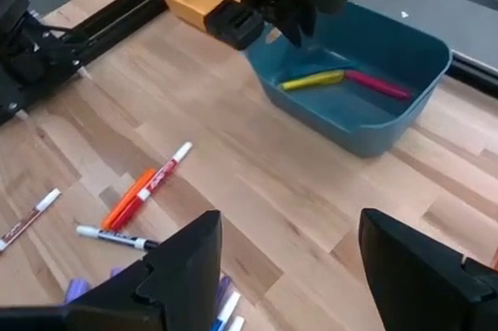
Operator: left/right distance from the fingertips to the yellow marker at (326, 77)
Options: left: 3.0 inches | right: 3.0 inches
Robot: right: 3.0 inches
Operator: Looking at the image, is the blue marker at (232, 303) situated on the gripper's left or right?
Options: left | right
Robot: left
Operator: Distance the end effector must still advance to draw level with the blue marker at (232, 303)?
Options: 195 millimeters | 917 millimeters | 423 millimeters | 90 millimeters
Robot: 195 millimeters
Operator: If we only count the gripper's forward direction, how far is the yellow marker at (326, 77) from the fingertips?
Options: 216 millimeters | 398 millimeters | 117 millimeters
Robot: 398 millimeters
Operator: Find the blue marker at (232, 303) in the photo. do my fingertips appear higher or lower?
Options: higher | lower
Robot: higher
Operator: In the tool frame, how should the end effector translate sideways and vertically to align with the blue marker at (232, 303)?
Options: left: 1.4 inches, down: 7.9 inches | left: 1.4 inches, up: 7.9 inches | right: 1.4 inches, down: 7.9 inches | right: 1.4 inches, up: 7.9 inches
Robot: left: 1.4 inches, down: 7.9 inches
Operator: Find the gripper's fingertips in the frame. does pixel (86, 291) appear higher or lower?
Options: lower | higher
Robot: lower
